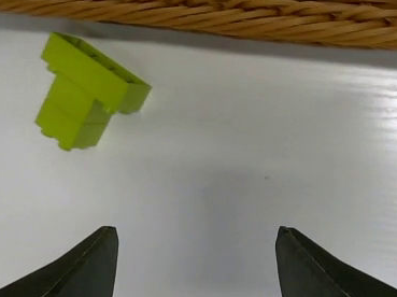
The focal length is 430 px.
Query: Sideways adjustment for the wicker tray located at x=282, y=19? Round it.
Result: Seen from the wrist camera, the wicker tray located at x=282, y=19 is offset from the fingertips by 4 centimeters right.
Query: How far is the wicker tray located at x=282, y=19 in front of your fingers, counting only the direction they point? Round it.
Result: Ignoring sideways offset, the wicker tray located at x=282, y=19 is ahead of the fingertips along the gripper's axis by 9 centimeters.
